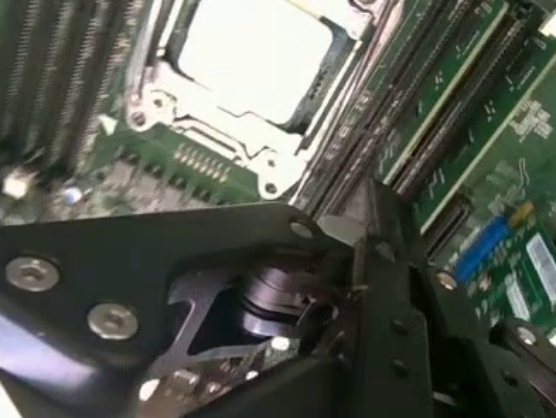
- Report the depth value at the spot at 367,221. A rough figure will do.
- Estimated at 15 centimetres.
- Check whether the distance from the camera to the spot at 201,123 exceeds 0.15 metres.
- yes
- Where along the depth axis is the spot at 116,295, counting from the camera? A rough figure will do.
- The spot at 116,295 sits about 8 centimetres away.
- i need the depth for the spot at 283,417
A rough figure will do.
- Looks like 8 centimetres.
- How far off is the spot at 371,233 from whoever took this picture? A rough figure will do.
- Somewhere near 14 centimetres.
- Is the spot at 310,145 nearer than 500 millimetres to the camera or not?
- yes
